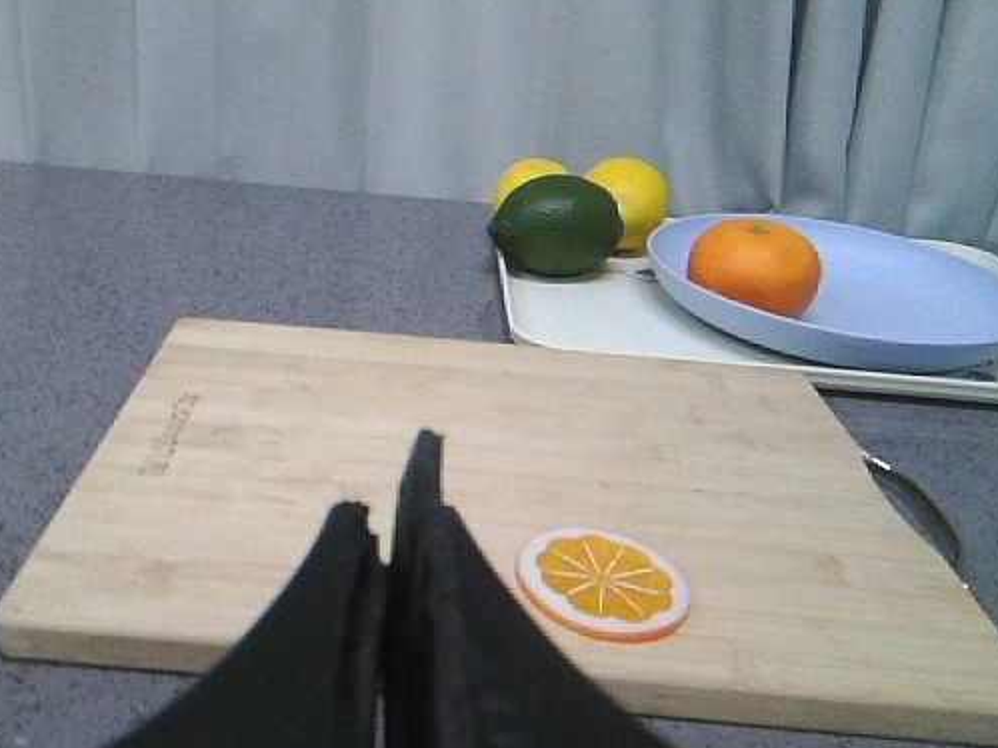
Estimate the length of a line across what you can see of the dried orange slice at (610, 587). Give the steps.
Real span ≈ 5.8 cm
Endpoints: (517, 562), (688, 609)
Span in the image = sqrt((688 - 517)^2 + (609 - 562)^2) = 177 px
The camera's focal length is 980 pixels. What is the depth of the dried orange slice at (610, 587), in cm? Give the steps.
Depth = focal length * real span / span in the image = 980 * 5.8 / 177 = 32.1 cm
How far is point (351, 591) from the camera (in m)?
0.098
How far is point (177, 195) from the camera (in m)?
0.768
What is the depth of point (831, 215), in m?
0.815
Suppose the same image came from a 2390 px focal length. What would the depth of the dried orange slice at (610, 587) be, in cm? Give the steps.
Depth = focal length * real span / span in the image = 2390 * 5.8 / 177 = 78.3 cm
